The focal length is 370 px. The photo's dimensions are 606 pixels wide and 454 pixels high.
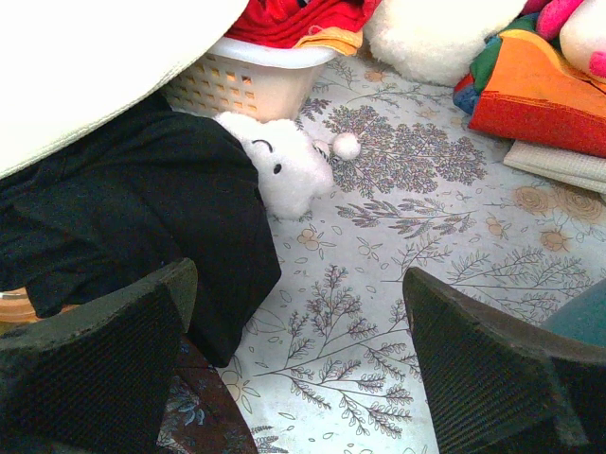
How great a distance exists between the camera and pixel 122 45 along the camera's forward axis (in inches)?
6.56

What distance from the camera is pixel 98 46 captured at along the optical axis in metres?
0.164

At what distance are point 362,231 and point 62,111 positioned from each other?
19.7cm

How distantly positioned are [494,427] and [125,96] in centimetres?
18.1

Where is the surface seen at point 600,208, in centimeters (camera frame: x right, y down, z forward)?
(24.0, -2.0, 29.1)

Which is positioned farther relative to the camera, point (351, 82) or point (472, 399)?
point (351, 82)

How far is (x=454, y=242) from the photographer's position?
274 mm

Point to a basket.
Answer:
[251,79]

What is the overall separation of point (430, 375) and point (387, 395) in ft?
0.345

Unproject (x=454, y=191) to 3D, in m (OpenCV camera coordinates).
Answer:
(0.124, -0.034, 0.299)

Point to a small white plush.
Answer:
[285,170]

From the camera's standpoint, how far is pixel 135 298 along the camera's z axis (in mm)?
101

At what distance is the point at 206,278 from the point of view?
0.179m

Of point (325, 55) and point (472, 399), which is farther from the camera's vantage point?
point (325, 55)

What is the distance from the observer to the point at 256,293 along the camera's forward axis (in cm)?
20.7

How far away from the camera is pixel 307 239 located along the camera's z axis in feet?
0.885

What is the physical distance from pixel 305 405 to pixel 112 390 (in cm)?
14.4

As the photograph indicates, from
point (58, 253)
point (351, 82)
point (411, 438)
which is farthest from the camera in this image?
point (351, 82)

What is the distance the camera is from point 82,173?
160 mm
